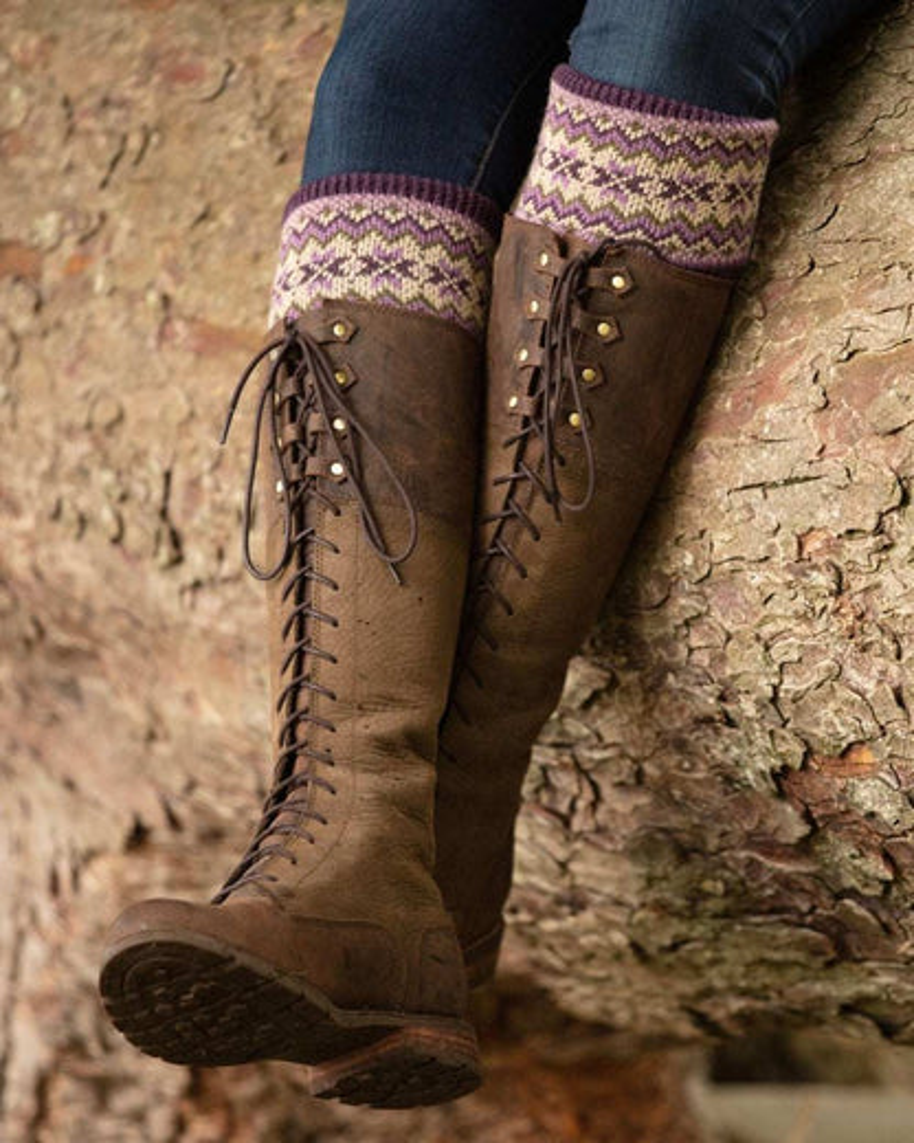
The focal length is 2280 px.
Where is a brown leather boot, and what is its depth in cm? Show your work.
Pixel: (339, 737)
Edge pixels: (313, 1086), (392, 308)
Apparent span = sqrt((392 - 313)**2 + (1086 - 308)**2) = 782 px
Physical span ~ 43.9 cm
Depth = focal length * physical span / apparent span = 2280 * 43.9 / 782 = 128.0 cm
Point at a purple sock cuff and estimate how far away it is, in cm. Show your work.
Pixel: (647, 102)
Edge pixels: (552, 78), (770, 130)
Apparent span = sqrt((770 - 552)**2 + (130 - 78)**2) = 224 px
Physical span ~ 12.4 cm
Depth = focal length * physical span / apparent span = 2280 * 12.4 / 224 = 126.2 cm
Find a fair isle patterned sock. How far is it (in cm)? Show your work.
Pixel: (647, 172)
Edge pixels: (537, 143), (756, 201)
Apparent span = sqrt((756 - 537)**2 + (201 - 143)**2) = 227 px
Physical span ~ 12.7 cm
Depth = focal length * physical span / apparent span = 2280 * 12.7 / 227 = 127.6 cm
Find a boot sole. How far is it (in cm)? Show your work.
Pixel: (280, 1025)
Edge pixels: (99, 977), (477, 1078)
Apparent span = sqrt((477 - 99)**2 + (1078 - 977)**2) = 391 px
Physical span ~ 20.5 cm
Depth = focal length * physical span / apparent span = 2280 * 20.5 / 391 = 119.5 cm
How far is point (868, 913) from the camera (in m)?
1.387
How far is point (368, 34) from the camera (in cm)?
134.0
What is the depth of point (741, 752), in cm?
136.8
